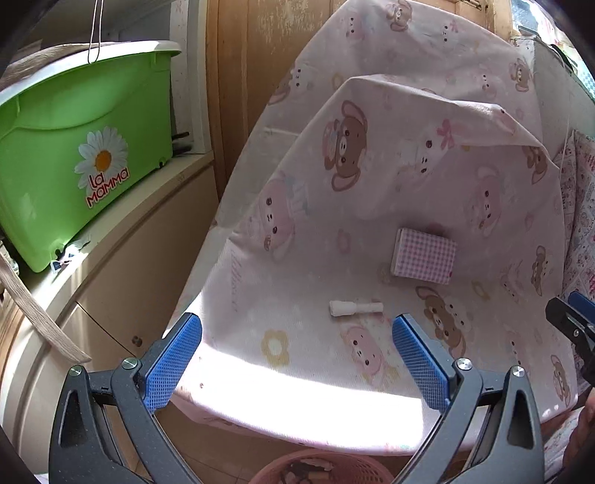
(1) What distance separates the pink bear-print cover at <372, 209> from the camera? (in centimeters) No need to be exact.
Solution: 24
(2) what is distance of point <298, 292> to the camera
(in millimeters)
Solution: 223
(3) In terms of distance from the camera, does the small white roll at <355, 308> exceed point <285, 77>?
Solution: No
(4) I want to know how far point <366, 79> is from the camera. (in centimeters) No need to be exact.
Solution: 18
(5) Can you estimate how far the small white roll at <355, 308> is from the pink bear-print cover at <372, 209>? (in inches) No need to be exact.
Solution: 4
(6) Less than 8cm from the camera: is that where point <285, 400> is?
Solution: No
